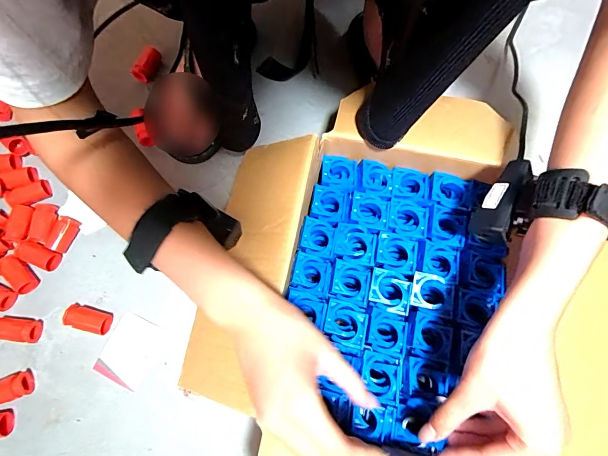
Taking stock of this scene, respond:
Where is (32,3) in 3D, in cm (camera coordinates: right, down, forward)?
(-15.1, -12.5, 18.8)

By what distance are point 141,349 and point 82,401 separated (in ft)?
0.26

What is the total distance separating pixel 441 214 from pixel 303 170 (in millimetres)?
151

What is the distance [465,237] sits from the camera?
372 millimetres

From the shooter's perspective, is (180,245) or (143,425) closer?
(180,245)

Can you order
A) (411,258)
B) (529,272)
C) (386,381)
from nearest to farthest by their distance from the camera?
(529,272), (386,381), (411,258)

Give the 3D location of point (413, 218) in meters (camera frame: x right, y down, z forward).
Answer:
(0.114, -0.010, 0.388)

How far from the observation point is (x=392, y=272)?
36.3 centimetres

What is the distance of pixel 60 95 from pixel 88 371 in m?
0.29

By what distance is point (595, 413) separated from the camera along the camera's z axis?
307 millimetres

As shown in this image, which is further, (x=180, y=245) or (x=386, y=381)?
(x=386, y=381)

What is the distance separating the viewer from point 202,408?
0.37 m

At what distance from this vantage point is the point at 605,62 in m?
0.26

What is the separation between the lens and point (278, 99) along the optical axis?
502mm

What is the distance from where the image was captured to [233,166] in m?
0.47

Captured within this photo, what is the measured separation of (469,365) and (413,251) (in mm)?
127

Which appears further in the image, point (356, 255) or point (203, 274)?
point (356, 255)

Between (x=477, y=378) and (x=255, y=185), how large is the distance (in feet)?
0.87

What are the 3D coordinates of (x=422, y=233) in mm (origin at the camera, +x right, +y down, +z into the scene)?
(119, 6, 374)

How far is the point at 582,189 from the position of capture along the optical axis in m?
0.25

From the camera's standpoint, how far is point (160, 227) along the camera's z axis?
265mm

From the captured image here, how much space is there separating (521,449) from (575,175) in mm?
183

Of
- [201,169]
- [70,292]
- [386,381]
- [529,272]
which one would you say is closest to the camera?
[529,272]
